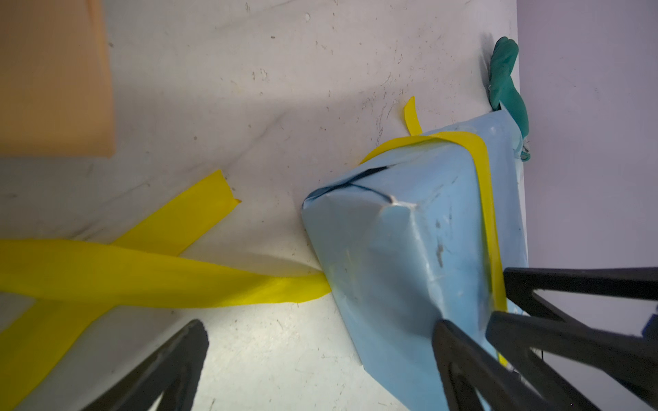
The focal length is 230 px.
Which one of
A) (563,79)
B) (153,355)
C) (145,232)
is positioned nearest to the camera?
(153,355)

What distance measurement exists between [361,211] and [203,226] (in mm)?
75

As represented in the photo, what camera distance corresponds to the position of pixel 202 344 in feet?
0.29

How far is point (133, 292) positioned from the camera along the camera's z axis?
3.60 inches

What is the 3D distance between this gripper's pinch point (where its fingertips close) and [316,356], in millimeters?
70

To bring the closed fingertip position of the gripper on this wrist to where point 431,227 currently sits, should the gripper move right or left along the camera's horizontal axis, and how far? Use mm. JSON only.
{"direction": "right", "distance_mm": 40}

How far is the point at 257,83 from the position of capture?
0.421 feet

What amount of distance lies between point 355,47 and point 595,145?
58.2cm

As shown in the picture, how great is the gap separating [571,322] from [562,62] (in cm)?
60.3

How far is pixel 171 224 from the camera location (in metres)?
0.10

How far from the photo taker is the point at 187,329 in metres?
0.08

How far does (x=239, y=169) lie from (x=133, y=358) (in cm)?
8.8

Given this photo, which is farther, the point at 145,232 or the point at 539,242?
the point at 539,242

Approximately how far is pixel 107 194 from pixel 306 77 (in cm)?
11.9

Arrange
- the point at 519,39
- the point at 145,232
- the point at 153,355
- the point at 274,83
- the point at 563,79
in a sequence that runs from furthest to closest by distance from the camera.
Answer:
the point at 519,39
the point at 563,79
the point at 274,83
the point at 145,232
the point at 153,355

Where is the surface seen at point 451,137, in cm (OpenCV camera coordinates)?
(6.6, -3.2, 11.9)

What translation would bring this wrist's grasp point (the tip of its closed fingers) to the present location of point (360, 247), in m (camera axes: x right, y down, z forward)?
(0.016, -0.032, 0.009)

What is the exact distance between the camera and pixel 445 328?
0.09 m

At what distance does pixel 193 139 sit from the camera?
10.9cm

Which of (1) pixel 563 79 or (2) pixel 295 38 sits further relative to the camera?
(1) pixel 563 79

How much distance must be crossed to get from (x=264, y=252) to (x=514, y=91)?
19.92 inches

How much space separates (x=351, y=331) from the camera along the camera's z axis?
0.16 metres

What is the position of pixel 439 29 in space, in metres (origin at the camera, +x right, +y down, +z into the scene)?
(0.132, -0.185, 0.262)

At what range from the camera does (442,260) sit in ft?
0.30

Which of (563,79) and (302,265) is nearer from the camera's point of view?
(302,265)

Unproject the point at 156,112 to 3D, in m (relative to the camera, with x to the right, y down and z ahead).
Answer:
(-0.073, -0.037, 0.100)

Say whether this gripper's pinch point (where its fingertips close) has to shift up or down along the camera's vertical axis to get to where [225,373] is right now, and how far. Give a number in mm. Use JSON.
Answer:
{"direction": "down", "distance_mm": 30}
